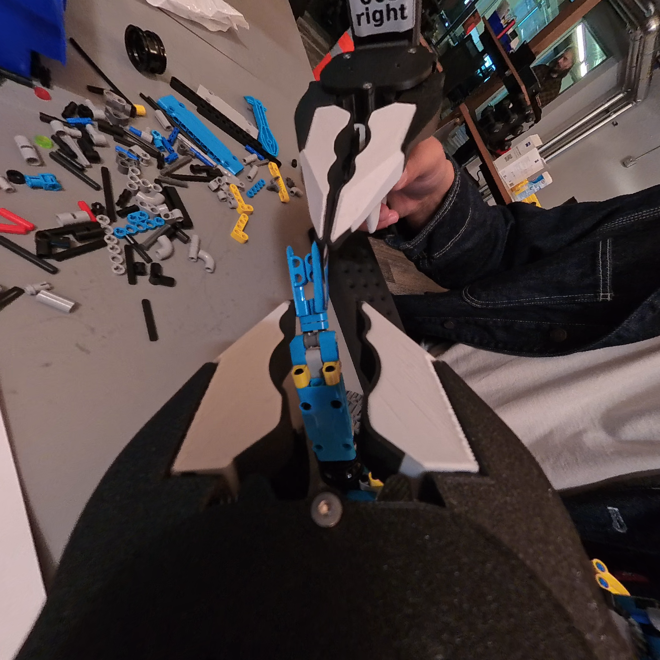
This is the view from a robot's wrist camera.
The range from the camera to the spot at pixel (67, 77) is 22.1 cm.
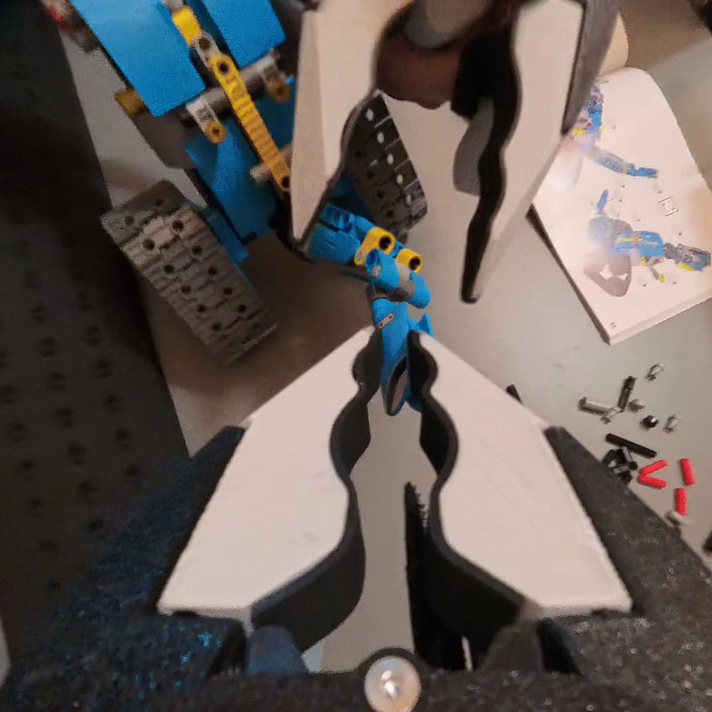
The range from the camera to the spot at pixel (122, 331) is 29.3 cm.
